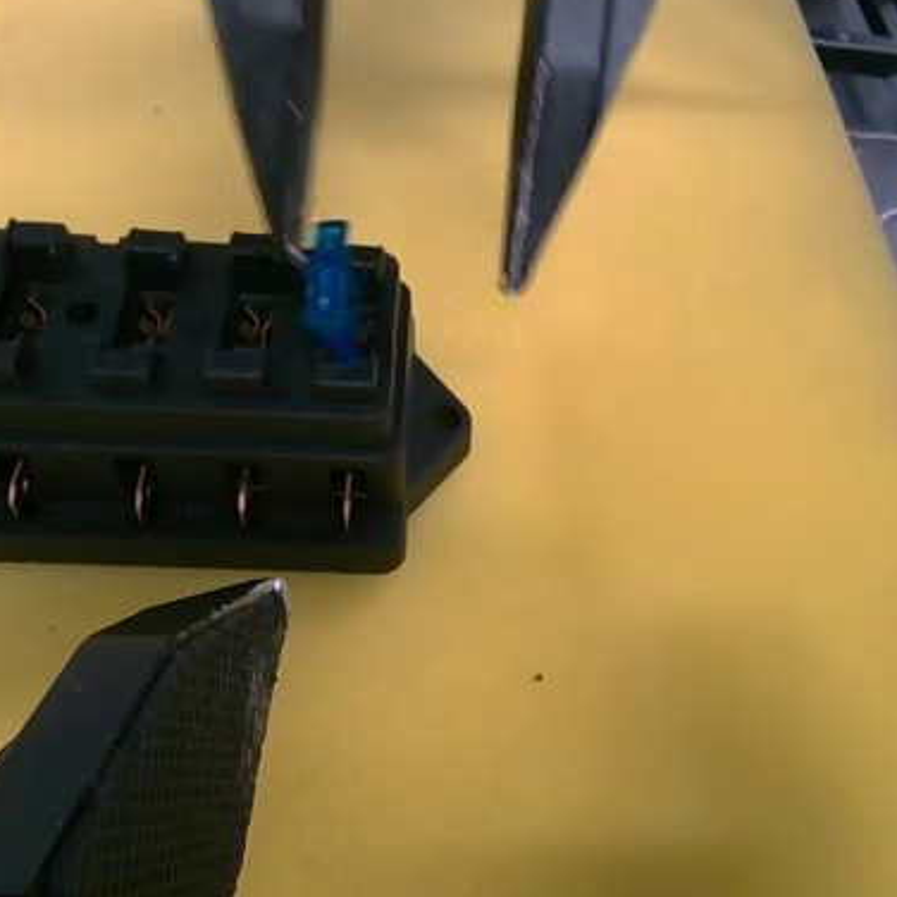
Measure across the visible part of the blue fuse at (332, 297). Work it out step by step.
Actual size ≈ 1.8 cm
Edge pixels: (329, 220), (335, 358)
Size in the image = √((335 - 329)² + (358 - 220)²) = 138 px
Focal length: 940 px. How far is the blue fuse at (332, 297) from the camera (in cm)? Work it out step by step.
Depth = focal length · actual size / size in the image = 940 · 1.8 / 138 = 12.3 cm
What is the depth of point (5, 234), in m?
0.131
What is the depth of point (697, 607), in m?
0.145
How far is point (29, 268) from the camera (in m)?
0.133
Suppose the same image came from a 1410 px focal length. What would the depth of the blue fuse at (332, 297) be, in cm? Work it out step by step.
Depth = focal length · actual size / size in the image = 1410 · 1.8 / 138 = 18.4 cm
